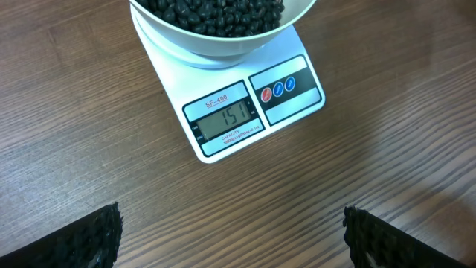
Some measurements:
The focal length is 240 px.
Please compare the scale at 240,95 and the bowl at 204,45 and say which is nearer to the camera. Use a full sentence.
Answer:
Looking at the scale at 240,95 and the bowl at 204,45, the camera sits closer to the bowl.
